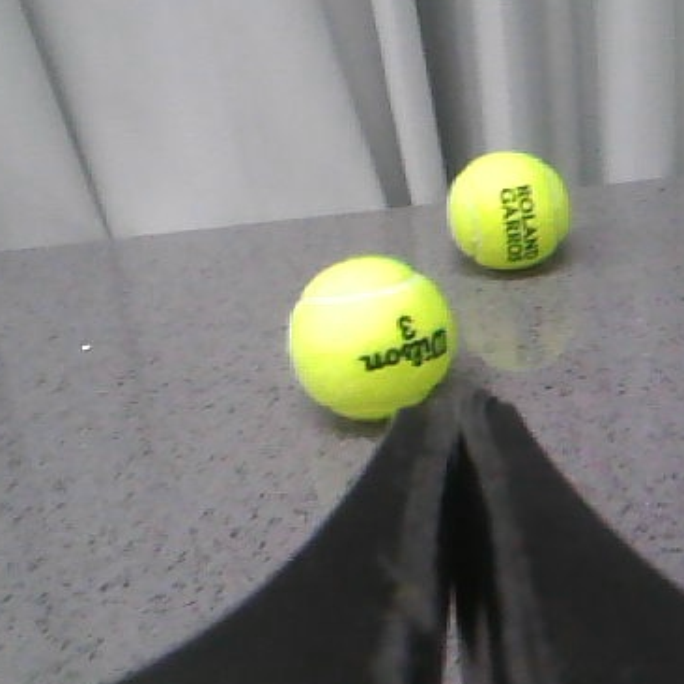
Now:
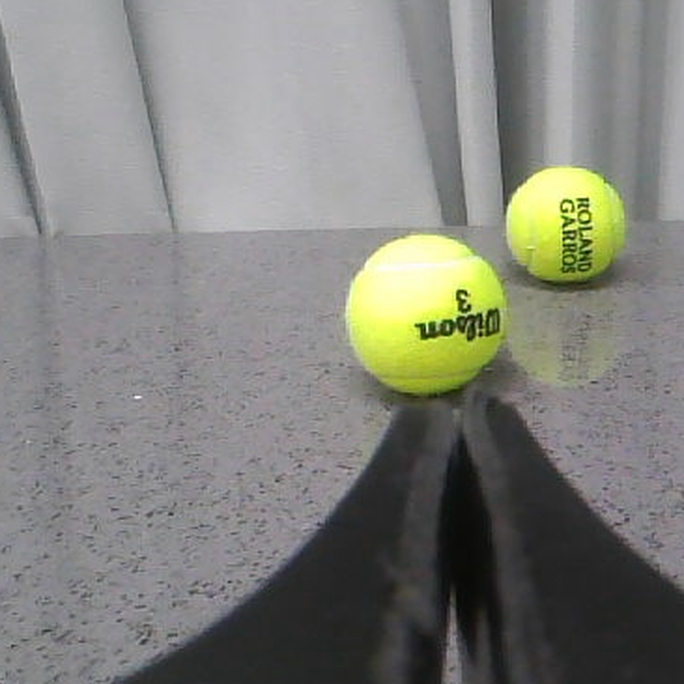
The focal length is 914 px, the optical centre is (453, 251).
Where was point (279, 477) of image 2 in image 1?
[235, 531]
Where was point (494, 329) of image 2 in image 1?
[441, 350]
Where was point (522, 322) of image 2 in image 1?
[473, 320]
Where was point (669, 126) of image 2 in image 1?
[608, 88]
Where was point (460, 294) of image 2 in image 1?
[403, 321]
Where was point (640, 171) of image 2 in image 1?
[581, 134]
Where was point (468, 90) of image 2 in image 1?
[399, 68]
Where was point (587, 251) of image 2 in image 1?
[532, 239]
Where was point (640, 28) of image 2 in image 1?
out of view
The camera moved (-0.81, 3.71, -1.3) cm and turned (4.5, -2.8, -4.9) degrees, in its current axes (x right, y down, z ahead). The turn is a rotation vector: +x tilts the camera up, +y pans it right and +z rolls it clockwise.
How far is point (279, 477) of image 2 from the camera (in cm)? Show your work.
In image 1: (235, 531)
Lens distortion: small
Without the rotation = (235, 531) rotated by (-4.5, 2.8, 4.9) degrees = (250, 590)
Shift in y = 590 - 477 = 113 px
Pixels from centre = 590 - 251 = 339 px
Depth = (focal length * move down - pixels from centre * move ahead) / shift = (914 * 3.71 - 339 * (-1.3)) / 113 = (3390.94 - (-440.7)) / 113 = 3831.64 / 113 = 33.9 cm
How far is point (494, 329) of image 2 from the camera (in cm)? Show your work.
In image 1: (441, 350)
Lens distortion: small
Without the rotation = (441, 350) rotated by (-4.5, 2.8, 4.9) degrees = (474, 424)
Shift in y = 424 - 329 = 95 px
Pixels from centre = 424 - 251 = 173 px
Depth = (focal length * move down - pixels from centre * move ahead) / shift = (914 * 3.71 - 173 * (-1.3)) / 95 = (3390.94 - (-224.9)) / 95 = 3615.84 / 95 = 38.1 cm
